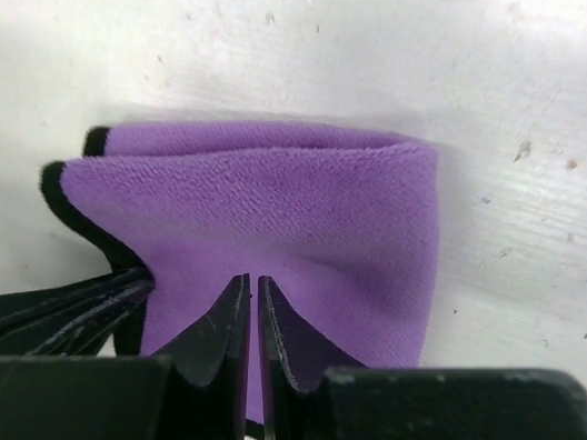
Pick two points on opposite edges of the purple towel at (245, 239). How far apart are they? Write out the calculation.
True size ≈ 13.6 cm
Edges: (102, 231), (436, 251)
Size in the image = √((436 − 102)² + (251 − 231)²) = 335 px
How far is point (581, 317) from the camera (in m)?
0.161
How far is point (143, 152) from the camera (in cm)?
18.0
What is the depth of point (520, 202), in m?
0.151
